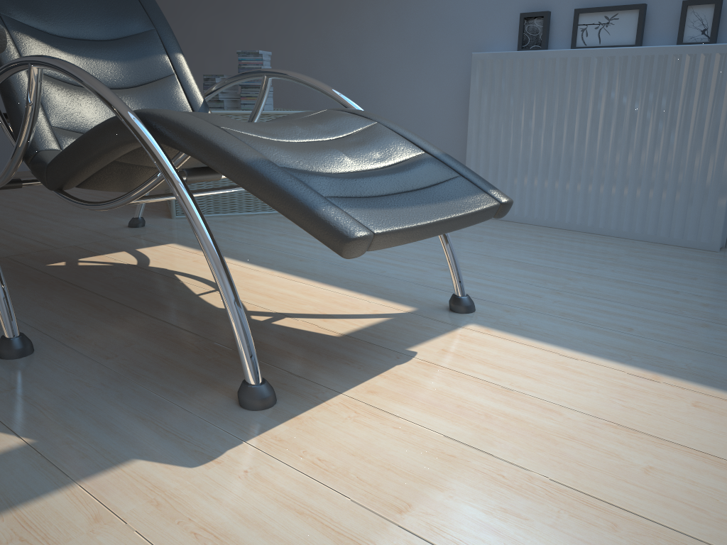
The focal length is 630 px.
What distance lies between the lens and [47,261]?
225cm

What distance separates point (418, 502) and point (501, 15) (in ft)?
8.91

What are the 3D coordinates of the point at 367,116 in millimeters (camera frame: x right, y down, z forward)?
(11, -438, 1762)

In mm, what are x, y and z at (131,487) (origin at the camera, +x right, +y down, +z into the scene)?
(-355, 330, 963)

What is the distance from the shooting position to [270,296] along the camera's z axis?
190 cm

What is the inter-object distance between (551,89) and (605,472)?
2.21 metres

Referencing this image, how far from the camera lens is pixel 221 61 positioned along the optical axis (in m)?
4.46

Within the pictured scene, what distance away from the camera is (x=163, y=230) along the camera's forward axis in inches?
109

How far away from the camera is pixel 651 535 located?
0.88 meters

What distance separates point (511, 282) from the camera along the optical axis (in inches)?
82.0

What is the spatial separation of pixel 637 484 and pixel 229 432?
0.69 m

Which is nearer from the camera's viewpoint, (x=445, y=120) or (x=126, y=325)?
(x=126, y=325)

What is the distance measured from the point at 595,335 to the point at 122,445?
1153 mm

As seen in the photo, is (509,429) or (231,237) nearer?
(509,429)

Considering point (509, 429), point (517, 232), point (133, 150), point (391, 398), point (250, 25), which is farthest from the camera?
point (250, 25)

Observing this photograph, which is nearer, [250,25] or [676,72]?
[676,72]

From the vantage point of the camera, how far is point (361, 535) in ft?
2.84

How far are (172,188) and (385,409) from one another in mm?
608

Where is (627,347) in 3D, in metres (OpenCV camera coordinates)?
(0.65, 0.18, 1.54)

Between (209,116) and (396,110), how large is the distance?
2.31 meters

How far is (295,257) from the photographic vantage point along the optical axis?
7.74 feet

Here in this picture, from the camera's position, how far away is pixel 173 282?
202 cm

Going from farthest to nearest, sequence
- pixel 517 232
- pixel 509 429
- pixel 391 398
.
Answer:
pixel 517 232, pixel 391 398, pixel 509 429
